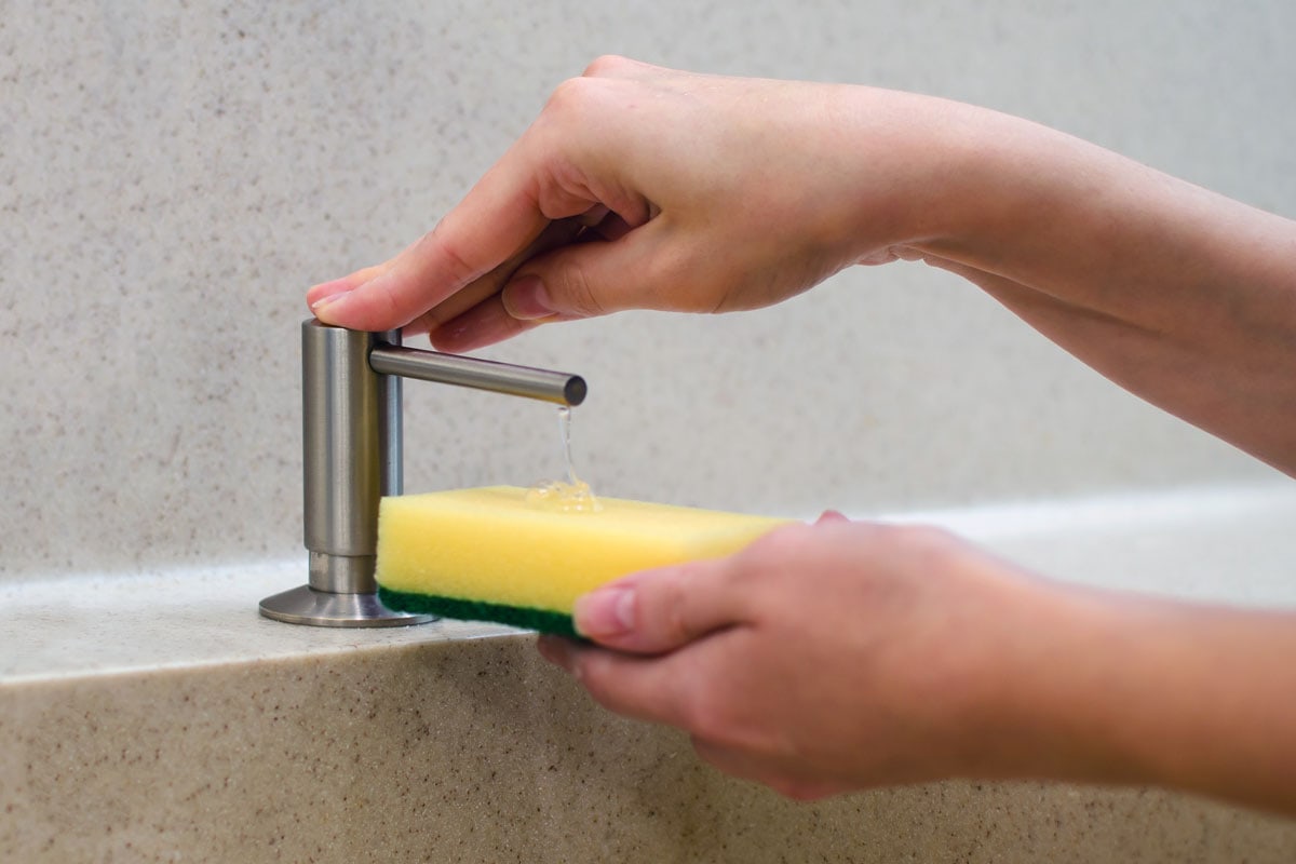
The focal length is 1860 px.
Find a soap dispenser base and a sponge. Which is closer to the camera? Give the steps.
Soap dispenser base: at (336, 610), depth: about 50.9 cm
Sponge: at (532, 552), depth: about 44.6 cm
Depths: 44.6 < 50.9
Closer to the camera: sponge
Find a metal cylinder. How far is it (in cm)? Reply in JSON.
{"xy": [343, 454], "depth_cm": 50.6}
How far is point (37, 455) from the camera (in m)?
0.54
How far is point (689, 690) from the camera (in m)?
0.41
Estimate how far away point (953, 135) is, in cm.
50.2
